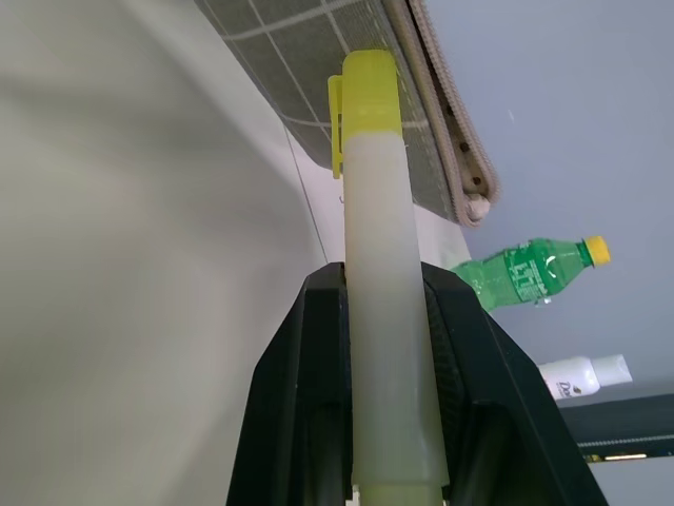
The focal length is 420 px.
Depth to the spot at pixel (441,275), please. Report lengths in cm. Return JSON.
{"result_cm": 8.2}
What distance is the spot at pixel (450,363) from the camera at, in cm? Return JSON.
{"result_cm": 6.2}
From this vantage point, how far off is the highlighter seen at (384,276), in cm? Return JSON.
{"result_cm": 7.6}
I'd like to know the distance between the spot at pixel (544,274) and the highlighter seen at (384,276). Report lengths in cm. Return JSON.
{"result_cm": 40.8}
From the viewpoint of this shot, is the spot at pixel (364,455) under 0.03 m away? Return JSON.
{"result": false}
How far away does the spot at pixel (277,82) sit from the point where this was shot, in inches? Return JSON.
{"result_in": 6.3}
